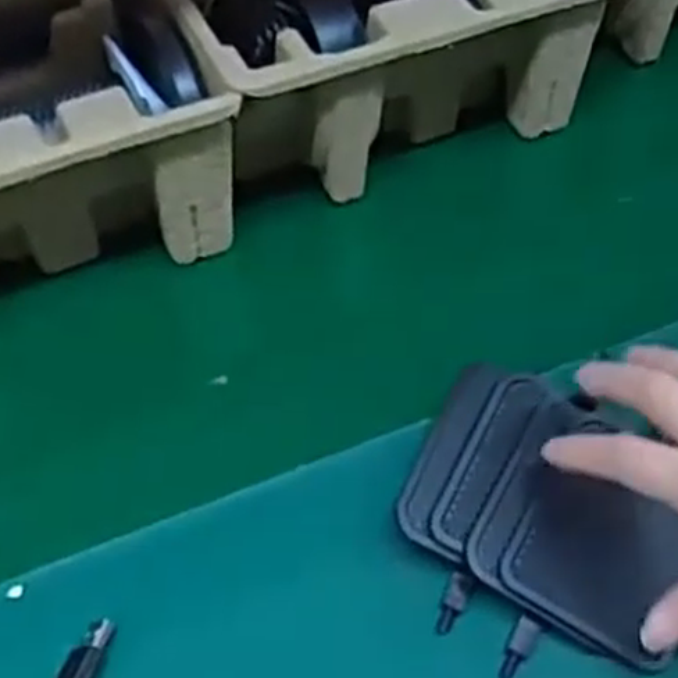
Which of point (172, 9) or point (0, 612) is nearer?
point (0, 612)

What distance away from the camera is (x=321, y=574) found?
0.486 m

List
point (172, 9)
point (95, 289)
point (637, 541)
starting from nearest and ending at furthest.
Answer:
point (637, 541) → point (172, 9) → point (95, 289)

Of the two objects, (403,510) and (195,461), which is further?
(195,461)

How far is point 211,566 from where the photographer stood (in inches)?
18.97

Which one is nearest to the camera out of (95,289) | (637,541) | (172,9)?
(637,541)

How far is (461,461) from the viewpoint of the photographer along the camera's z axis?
467 millimetres

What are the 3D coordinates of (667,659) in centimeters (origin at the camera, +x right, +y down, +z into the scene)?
(13.4, 13.1, 42.1)

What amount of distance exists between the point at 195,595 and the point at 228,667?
0.035 metres

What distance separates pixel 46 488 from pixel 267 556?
0.162 metres

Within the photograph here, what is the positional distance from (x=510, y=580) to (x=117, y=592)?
0.560 ft

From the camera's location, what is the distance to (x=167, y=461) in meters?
0.623

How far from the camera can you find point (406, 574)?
481mm

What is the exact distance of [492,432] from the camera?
0.475 metres

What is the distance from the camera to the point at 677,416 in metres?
0.397

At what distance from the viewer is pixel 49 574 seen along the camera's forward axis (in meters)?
0.461

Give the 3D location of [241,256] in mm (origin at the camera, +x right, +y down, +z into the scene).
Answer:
(-55, -47, 610)

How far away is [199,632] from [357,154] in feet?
0.845

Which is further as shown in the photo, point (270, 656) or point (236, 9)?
point (236, 9)

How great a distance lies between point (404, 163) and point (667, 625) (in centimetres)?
33.1

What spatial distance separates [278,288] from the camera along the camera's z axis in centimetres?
62.3

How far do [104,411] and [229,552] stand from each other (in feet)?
0.497

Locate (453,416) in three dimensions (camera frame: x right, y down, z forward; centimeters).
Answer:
(5.2, 3.5, 47.9)
